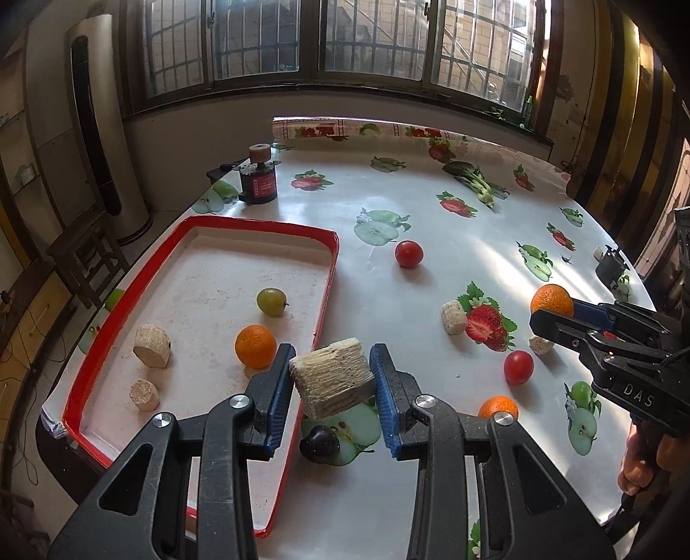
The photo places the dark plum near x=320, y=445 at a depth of 0.154 m.
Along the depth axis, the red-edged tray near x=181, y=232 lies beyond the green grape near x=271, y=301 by 0.065 m.
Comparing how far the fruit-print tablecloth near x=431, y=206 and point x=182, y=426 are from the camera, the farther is the fruit-print tablecloth near x=431, y=206.
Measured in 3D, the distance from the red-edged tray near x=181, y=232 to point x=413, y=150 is 0.553 m.
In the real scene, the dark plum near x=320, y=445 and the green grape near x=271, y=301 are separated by 0.133 m, point to point.
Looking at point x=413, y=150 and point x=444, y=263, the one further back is point x=413, y=150.
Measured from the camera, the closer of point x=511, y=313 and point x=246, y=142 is point x=511, y=313.
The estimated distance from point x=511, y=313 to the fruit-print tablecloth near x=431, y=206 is 0.231 m.
